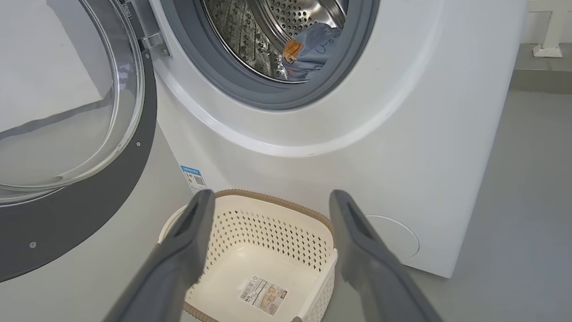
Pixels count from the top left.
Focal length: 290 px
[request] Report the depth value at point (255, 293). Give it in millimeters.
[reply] Depth: 510 millimeters.
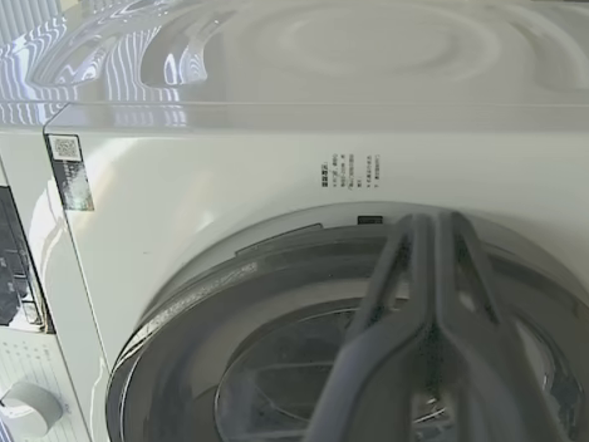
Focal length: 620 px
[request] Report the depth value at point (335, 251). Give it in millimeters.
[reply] Depth: 389 millimeters.
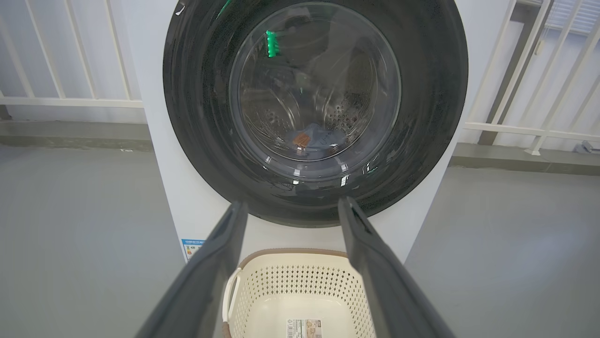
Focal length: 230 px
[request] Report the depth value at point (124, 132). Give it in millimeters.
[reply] Depth: 1100 millimeters.
